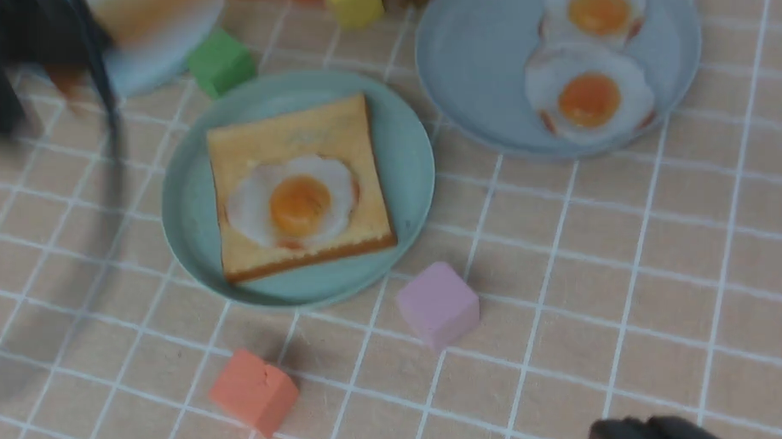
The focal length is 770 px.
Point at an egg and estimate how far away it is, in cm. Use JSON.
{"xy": [290, 204], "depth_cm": 49.8}
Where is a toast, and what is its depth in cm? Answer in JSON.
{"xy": [324, 130], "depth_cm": 52.9}
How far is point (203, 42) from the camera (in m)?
0.56
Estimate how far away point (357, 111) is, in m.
0.53
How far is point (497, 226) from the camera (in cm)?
49.7
